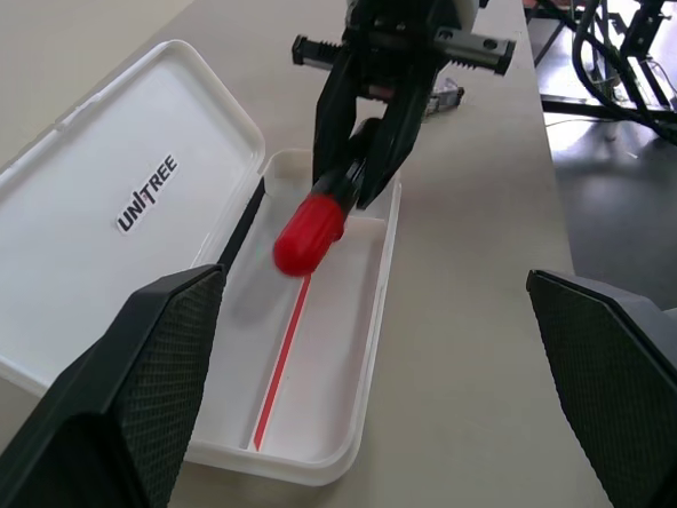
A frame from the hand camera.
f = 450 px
Input: Is point (x=65, y=251) less than 11 centimetres from the camera? Yes or no?
Output: No
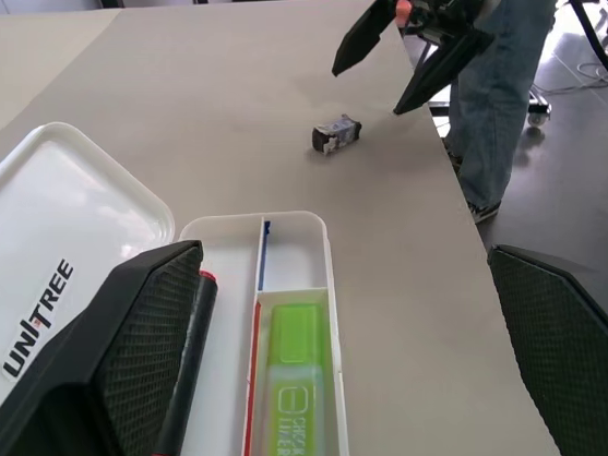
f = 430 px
Input: Is point (x=421, y=155) less than 81 centimetres from the camera? Yes or no?
Output: Yes
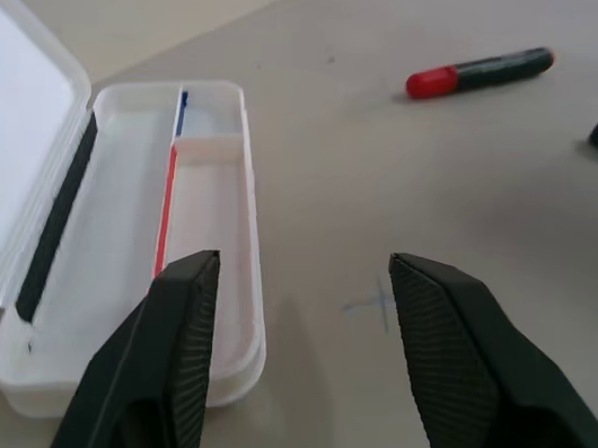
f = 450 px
Input: Is point (x=472, y=63) less than 12 centimetres from the camera? Yes or no?
Output: No
